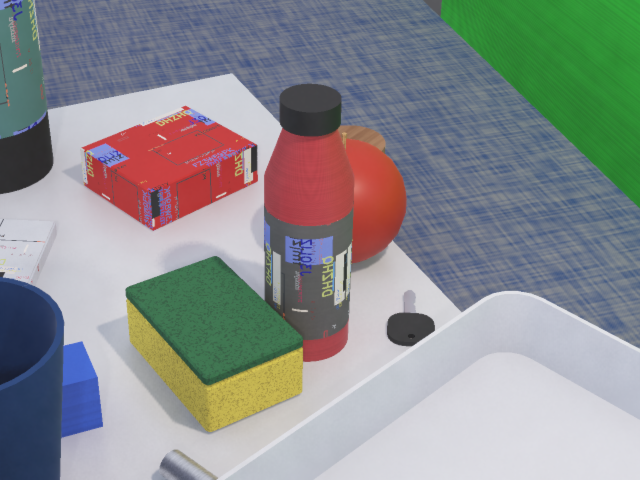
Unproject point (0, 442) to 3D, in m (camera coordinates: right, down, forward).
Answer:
(-0.128, 0.081, 0.479)

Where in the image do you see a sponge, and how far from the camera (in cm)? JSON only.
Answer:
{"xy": [214, 342], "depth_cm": 59.1}

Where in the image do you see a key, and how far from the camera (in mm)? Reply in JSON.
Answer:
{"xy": [409, 324], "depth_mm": 661}

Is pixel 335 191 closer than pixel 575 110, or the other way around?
pixel 335 191

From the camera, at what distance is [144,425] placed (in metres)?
0.59

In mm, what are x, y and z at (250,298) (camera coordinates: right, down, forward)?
(-36, 30, 622)

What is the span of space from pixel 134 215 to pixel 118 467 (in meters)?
0.22

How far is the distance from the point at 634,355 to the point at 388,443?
0.13 m

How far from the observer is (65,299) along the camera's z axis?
0.68 metres

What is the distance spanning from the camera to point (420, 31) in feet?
3.28

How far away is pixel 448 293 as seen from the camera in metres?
0.69

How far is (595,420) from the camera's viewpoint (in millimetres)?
600

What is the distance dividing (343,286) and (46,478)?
0.19m

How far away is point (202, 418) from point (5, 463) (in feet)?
0.40

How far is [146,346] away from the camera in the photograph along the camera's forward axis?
626mm

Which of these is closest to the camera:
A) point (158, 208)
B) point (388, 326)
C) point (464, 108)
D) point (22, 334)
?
point (22, 334)

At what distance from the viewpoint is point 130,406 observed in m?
0.61

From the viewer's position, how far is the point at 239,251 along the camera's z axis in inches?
28.44
